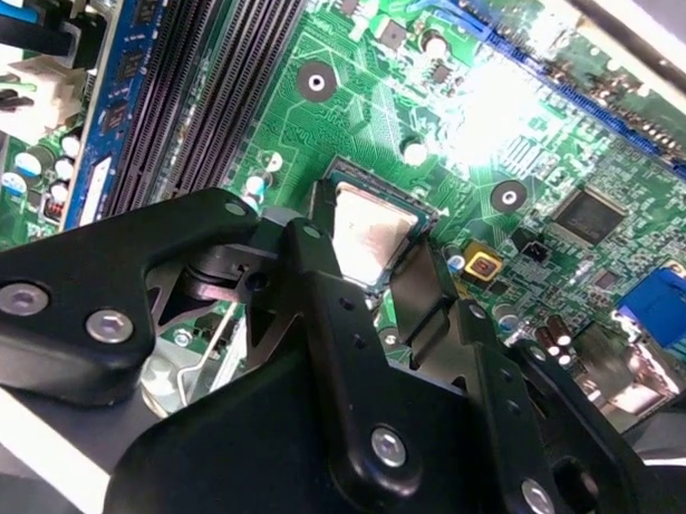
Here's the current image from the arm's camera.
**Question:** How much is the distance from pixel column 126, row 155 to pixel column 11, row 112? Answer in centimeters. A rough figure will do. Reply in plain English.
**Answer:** Measured in 3D, the distance from pixel column 126, row 155 to pixel column 11, row 112 is 3 cm.

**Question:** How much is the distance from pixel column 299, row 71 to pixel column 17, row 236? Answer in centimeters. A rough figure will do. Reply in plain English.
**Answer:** Measured in 3D, the distance from pixel column 299, row 71 to pixel column 17, row 236 is 12 cm.

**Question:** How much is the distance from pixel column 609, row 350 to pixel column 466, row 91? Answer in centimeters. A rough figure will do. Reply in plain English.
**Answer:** Measured in 3D, the distance from pixel column 609, row 350 to pixel column 466, row 91 is 11 cm.

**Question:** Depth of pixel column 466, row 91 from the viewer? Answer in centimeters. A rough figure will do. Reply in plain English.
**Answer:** The distance between the camera and pixel column 466, row 91 comes out to 13 cm.

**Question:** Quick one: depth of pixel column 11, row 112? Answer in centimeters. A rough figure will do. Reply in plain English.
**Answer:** Pixel column 11, row 112 lies at roughly 11 cm from the camera.

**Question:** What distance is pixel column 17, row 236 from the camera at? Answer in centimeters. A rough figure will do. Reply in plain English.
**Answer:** The picture puts pixel column 17, row 236 at a depth of 16 cm.

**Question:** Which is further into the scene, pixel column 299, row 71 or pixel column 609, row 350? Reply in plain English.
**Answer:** Of pixel column 299, row 71 and pixel column 609, row 350, the one with the larger depth is pixel column 609, row 350.

